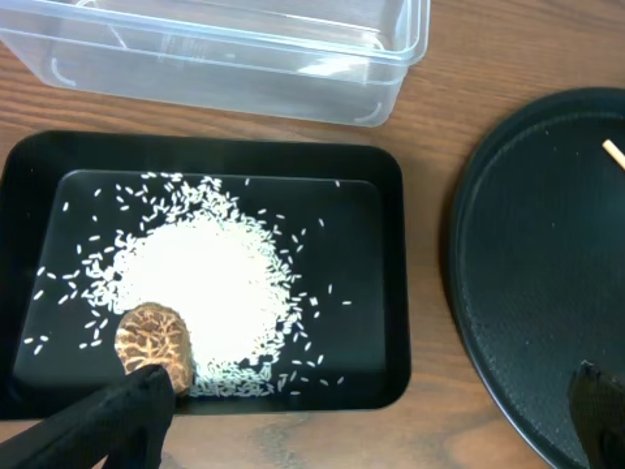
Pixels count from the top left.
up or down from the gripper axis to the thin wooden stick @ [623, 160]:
down
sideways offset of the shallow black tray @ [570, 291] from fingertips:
right by 16 cm
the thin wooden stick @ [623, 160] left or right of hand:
right
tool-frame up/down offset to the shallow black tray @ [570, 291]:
down by 12 cm
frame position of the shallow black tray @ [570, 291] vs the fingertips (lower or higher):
higher
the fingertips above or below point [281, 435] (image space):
above
